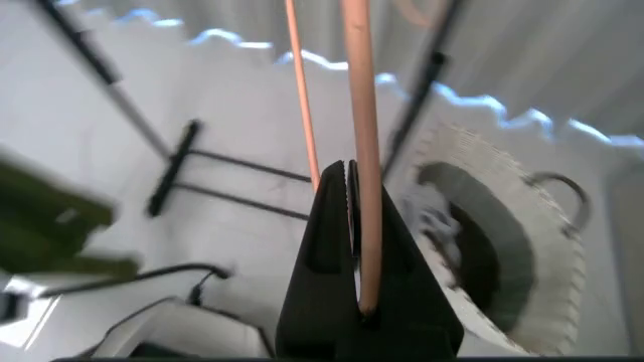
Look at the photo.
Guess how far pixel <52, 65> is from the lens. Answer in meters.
1.376m
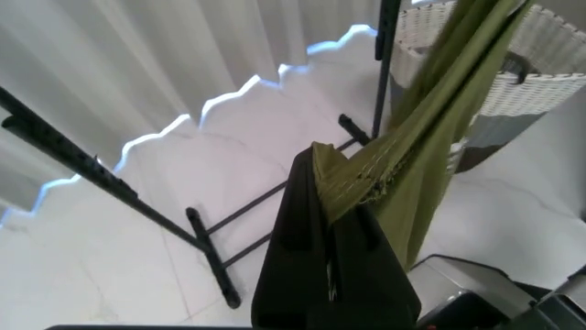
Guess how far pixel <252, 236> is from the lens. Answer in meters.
1.046m
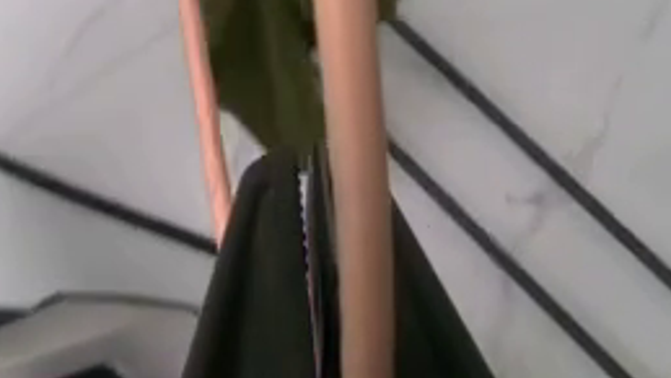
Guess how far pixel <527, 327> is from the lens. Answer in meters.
1.106m
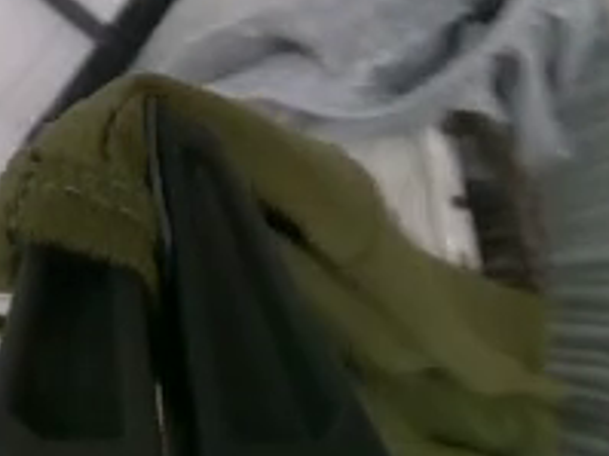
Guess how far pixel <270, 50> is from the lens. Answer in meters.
0.528m
